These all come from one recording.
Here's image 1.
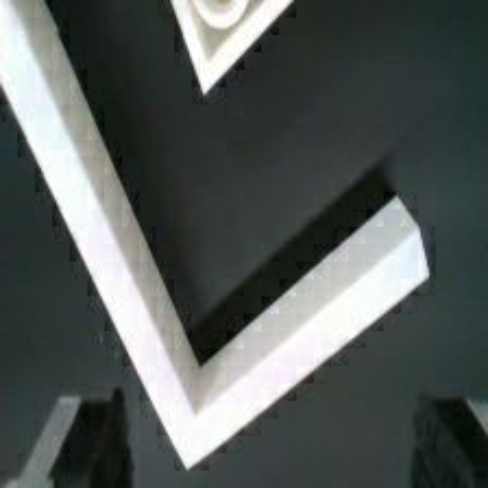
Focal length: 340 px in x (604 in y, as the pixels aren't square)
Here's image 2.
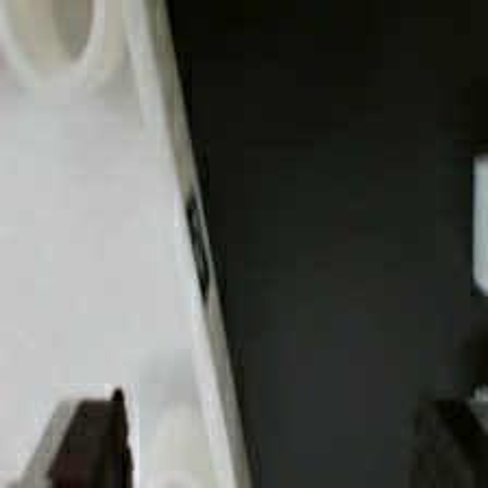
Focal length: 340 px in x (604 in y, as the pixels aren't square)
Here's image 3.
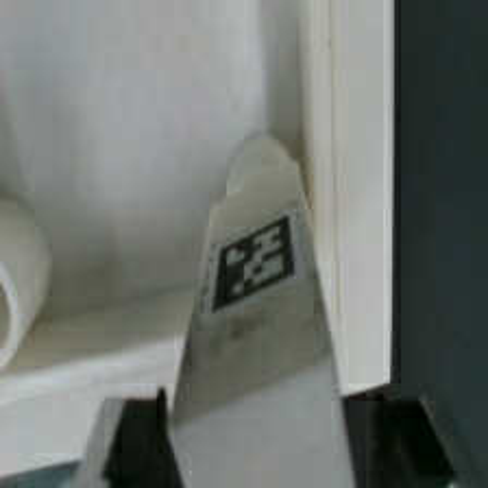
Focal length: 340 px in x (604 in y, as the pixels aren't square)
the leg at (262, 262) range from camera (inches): 3
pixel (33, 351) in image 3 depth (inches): 6
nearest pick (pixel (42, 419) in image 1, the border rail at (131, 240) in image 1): border rail at (131, 240) in image 1
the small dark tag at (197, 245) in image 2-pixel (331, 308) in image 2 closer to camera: small dark tag at (197, 245) in image 2
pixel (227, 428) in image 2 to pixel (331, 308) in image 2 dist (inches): 2
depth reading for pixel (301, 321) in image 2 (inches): 6
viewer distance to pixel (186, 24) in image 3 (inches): 6
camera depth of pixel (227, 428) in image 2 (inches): 5
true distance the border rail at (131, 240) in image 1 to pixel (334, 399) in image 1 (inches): 6
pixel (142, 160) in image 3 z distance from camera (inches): 6
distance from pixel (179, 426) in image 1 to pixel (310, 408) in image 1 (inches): 4
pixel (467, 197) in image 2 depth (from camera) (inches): 6
